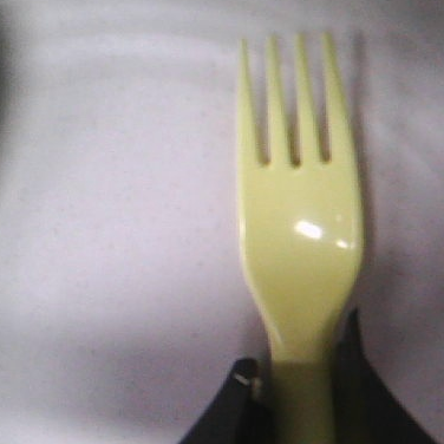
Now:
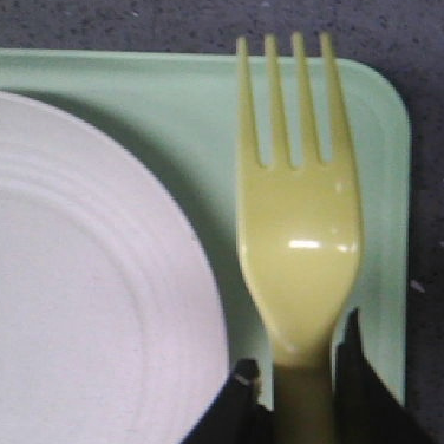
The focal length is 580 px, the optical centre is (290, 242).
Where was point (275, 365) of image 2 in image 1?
moved
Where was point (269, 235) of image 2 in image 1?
moved
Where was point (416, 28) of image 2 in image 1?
out of view
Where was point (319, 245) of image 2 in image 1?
moved
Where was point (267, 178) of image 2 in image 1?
moved
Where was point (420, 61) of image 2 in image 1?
out of view
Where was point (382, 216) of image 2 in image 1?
out of view
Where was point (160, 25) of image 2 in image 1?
out of view
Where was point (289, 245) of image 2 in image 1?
moved
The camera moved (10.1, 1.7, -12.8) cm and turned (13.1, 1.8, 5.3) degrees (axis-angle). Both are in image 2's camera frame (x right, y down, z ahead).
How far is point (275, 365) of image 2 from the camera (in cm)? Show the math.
In image 1: it moved, so can't triangulate
Depth by eye ≈ 11.4 cm
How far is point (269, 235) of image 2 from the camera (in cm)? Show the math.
In image 1: it moved, so can't triangulate
Depth by eye ≈ 11.6 cm
